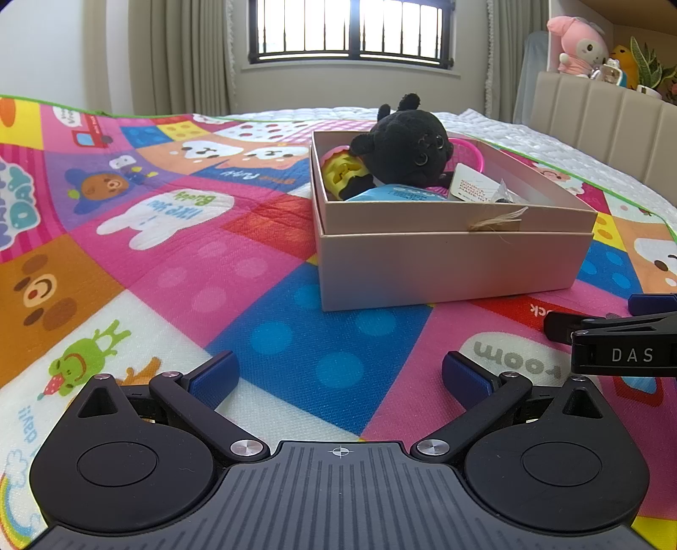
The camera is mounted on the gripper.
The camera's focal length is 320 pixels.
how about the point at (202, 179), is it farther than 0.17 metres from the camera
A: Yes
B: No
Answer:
A
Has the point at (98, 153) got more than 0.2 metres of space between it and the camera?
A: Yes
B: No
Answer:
A
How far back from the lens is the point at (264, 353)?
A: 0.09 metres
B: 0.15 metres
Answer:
B
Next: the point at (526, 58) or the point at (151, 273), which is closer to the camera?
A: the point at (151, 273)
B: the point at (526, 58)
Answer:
A
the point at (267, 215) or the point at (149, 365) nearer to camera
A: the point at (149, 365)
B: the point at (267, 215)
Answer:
A
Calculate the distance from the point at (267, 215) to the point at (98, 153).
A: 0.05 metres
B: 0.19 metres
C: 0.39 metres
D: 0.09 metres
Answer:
C
